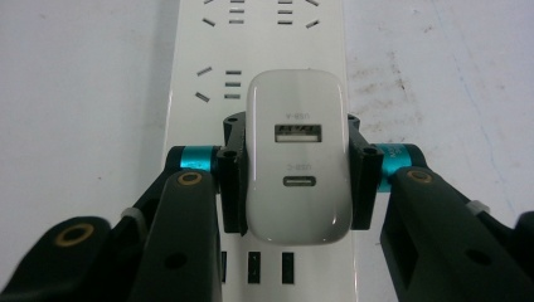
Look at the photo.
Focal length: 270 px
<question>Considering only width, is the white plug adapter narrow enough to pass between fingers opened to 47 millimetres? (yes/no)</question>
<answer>Yes</answer>
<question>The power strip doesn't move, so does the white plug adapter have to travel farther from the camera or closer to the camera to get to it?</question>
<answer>Farther</answer>
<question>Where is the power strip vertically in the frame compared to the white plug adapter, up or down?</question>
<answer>Up</answer>
